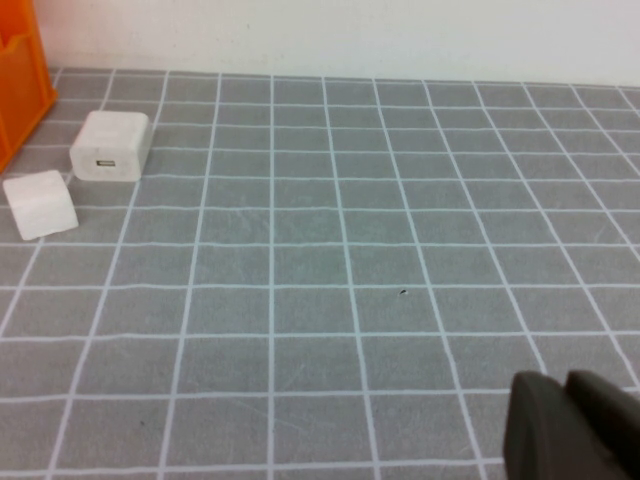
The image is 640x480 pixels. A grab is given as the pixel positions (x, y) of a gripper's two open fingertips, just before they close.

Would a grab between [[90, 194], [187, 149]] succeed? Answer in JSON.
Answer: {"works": false, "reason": "slips"}

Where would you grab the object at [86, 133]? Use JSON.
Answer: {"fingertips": [[62, 173], [159, 132]]}

